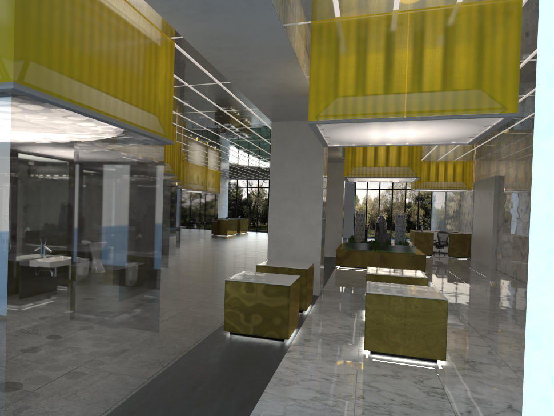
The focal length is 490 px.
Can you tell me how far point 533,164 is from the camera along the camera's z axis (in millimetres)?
573

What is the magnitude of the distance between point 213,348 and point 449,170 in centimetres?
2722

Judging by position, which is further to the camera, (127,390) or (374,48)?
(374,48)

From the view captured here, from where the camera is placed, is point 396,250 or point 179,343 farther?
point 396,250

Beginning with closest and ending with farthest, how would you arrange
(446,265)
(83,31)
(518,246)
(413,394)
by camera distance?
(83,31) → (413,394) → (518,246) → (446,265)

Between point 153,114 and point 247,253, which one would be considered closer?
point 153,114

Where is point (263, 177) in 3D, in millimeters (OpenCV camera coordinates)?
(-1454, -3175, 51914)

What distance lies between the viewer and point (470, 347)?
10789 millimetres

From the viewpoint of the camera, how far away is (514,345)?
37.0 ft

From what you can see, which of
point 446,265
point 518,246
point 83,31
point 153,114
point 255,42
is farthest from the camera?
point 446,265

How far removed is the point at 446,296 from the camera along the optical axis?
17281 millimetres

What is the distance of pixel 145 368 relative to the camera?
7.42 meters

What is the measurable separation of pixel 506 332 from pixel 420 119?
6265mm

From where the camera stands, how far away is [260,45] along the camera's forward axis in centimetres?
848

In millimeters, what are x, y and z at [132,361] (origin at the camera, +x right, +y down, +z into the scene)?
(-2341, 2538, 7707)

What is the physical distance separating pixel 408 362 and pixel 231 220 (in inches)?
1498

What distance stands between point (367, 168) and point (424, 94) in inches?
573

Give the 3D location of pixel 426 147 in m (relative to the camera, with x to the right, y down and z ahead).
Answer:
(7.18, -2.98, 26.79)

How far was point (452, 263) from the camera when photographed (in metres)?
29.0

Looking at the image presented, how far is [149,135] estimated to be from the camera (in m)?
8.59

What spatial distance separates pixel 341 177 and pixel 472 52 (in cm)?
2064

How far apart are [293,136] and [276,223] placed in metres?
2.78

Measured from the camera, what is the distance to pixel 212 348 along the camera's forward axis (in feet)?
29.2
